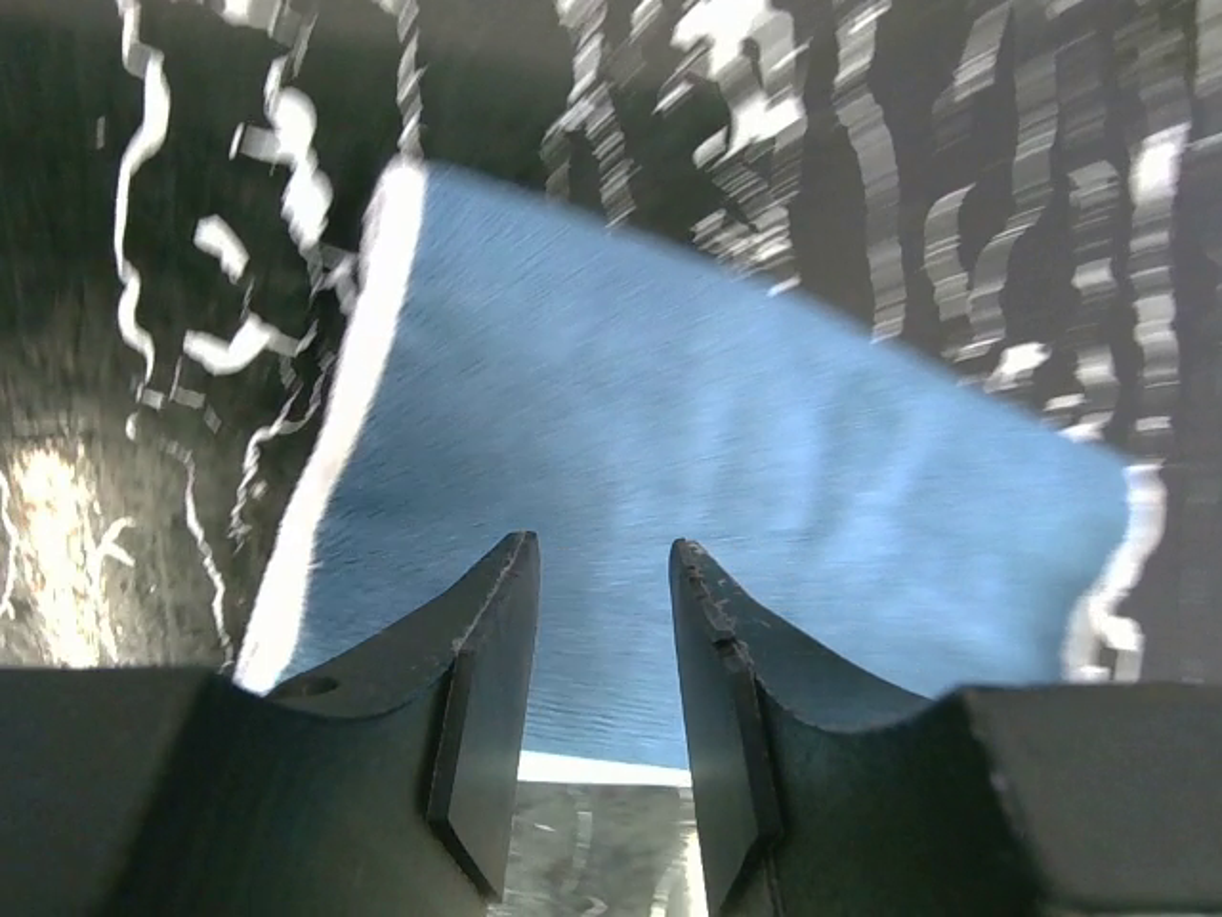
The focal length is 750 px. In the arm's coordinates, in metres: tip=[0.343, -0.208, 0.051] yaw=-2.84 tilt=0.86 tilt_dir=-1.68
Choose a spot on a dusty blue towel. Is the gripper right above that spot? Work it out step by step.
Dusty blue towel: at (554, 373)
Spot straight below the gripper: (564, 541)
Error right in the image: about -0.003 m
Error up in the image: about 0.038 m
Image right, in the arm's axes = (cos(yaw), sin(yaw)) = (cos(-2.84), sin(-2.84)) = (-0.955, -0.297)
Image up, in the arm's axes = (-sin(yaw), cos(yaw)) = (0.297, -0.955)
Move = error right * image right + error up * image up = -0.003 * (-0.955, -0.297) + 0.038 * (0.297, -0.955) = (0.014, -0.035) m
New position = tip + move = (0.343, -0.208) + (0.014, -0.035) = (0.357, -0.243) m
Length of the move = sqrt(0.014^2 + (-0.035)^2) = 0.038 m
Lined up (within 0.02 m)? 0.038 >= 0.02, so no
